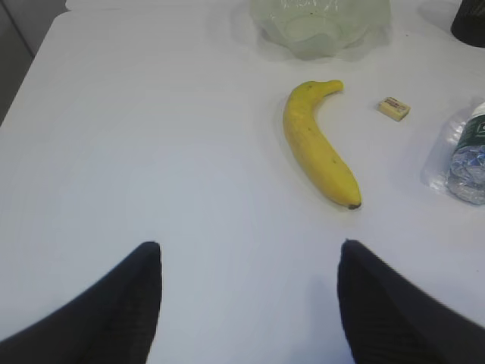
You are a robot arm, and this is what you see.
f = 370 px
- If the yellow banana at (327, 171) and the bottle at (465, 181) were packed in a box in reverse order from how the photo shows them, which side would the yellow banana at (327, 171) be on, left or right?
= right
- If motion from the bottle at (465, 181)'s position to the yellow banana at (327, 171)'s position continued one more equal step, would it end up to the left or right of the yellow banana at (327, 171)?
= left
